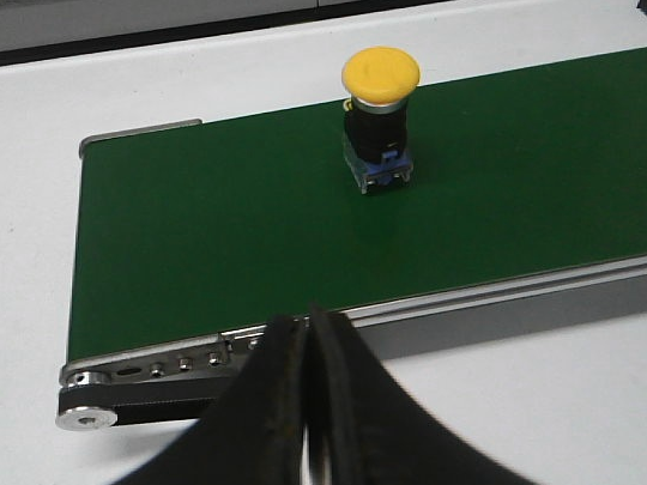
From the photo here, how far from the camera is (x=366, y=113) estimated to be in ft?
0.95

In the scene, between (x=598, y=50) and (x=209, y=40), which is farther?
(x=209, y=40)

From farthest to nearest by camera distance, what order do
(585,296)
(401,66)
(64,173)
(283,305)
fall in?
(64,173) → (585,296) → (283,305) → (401,66)

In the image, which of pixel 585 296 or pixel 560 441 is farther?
pixel 585 296

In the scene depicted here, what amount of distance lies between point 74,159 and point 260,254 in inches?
8.78

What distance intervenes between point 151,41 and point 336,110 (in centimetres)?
25.6

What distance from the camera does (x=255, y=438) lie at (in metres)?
0.07

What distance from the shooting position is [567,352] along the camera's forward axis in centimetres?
35.2

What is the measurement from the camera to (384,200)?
33.5cm

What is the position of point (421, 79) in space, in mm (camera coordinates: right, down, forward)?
(81, -136, 492)

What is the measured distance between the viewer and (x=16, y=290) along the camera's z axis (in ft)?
1.28

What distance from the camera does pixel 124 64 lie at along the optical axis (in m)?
0.52

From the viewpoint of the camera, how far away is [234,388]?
0.269 feet

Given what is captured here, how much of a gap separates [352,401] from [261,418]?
13 mm

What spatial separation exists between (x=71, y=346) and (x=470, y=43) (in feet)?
1.32

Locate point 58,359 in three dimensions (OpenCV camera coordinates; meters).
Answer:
(-0.162, 0.072, 0.361)

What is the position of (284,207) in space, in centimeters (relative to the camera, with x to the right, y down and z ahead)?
(-2.2, -2.0, 33.7)

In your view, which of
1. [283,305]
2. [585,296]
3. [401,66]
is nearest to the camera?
[401,66]

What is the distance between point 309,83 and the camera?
1.626 feet

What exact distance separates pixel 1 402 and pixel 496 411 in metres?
0.28

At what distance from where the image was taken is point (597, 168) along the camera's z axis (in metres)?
0.34

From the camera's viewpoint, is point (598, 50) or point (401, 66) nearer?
point (401, 66)

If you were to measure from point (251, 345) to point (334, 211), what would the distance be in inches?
3.49
